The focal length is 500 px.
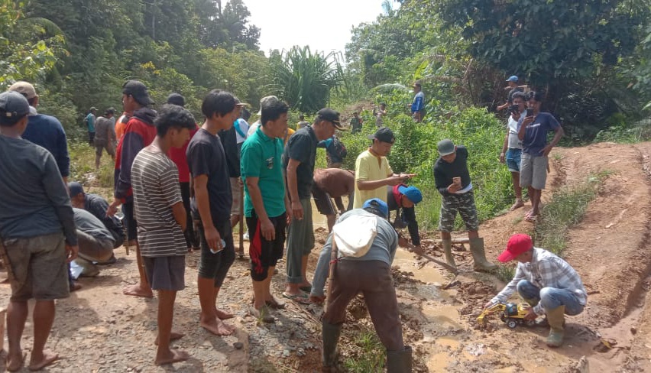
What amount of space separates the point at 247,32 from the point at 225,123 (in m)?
38.1

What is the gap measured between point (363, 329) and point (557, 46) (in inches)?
351

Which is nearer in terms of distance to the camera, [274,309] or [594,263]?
[274,309]

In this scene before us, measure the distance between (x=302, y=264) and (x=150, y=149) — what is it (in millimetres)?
1957

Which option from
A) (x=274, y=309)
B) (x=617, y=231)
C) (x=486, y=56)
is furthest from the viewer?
(x=486, y=56)

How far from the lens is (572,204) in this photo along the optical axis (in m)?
7.04

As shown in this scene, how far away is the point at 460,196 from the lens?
5840mm

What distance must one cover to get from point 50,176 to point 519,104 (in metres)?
6.10

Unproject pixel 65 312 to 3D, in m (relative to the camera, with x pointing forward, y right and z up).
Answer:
(3.83, -2.00, -0.97)

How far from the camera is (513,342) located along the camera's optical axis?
4.41 meters

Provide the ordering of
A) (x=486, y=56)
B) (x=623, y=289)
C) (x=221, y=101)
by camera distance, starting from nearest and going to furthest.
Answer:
(x=221, y=101) < (x=623, y=289) < (x=486, y=56)

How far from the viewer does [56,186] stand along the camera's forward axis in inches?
113

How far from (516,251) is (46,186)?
11.8 feet

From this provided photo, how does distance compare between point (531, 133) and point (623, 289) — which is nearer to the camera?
point (623, 289)

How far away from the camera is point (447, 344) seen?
14.8 feet

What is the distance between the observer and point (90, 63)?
16281 mm

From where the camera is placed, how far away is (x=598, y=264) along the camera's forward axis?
5.62m

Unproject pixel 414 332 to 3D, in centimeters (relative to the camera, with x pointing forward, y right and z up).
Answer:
(466, 83, -137)

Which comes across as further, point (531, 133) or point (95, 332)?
point (531, 133)

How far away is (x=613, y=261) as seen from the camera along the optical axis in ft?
18.3

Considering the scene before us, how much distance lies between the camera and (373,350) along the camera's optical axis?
13.5 feet

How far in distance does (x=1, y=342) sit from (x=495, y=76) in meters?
12.0

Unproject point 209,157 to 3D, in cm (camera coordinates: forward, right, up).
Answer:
(328, -76, 19)
